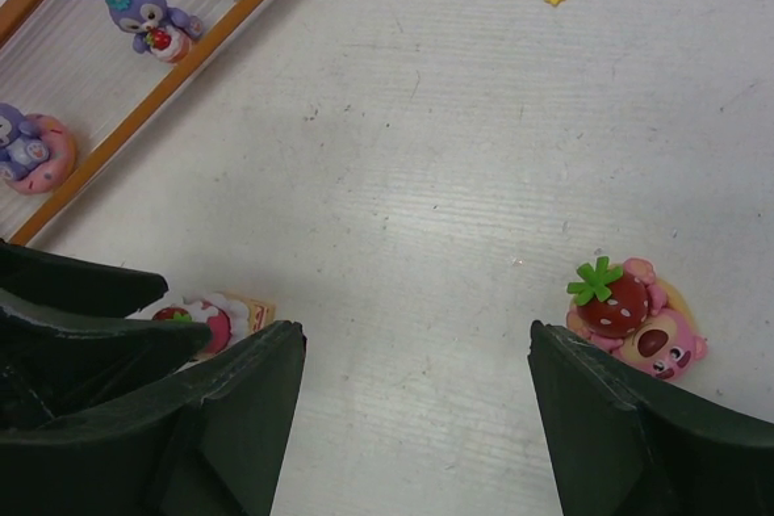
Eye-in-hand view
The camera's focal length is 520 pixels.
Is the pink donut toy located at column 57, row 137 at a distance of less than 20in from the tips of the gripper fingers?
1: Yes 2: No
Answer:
1
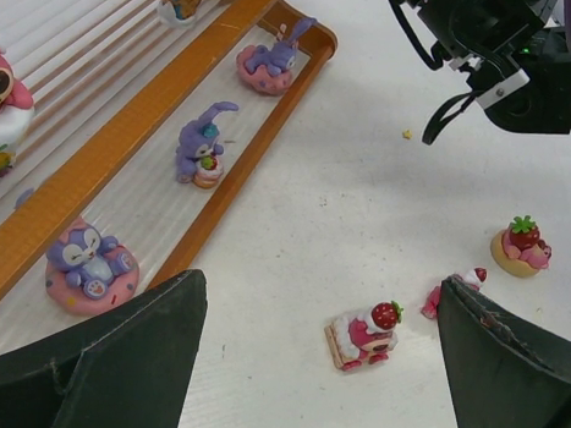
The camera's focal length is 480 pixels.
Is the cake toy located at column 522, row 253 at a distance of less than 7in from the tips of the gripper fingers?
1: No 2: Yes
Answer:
1
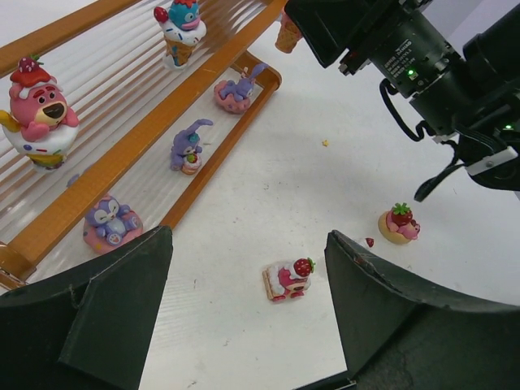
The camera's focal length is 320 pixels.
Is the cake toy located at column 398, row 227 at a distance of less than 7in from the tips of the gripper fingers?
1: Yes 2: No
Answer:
2
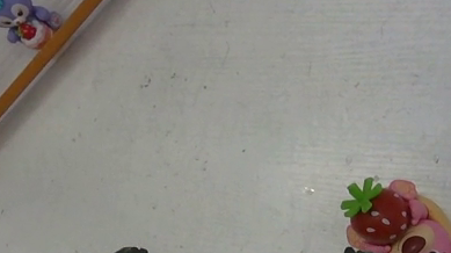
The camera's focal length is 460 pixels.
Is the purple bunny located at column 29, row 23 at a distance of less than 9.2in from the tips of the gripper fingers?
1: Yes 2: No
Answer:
2
